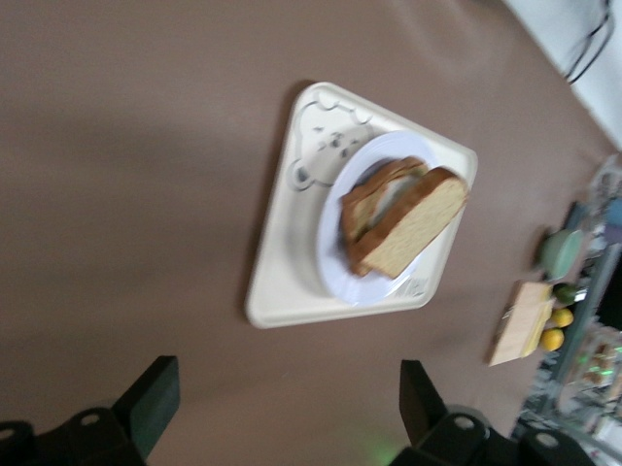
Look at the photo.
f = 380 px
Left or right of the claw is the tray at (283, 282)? left
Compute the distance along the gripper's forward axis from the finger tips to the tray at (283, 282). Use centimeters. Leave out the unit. 26.5
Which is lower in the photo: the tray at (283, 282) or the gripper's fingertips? the gripper's fingertips
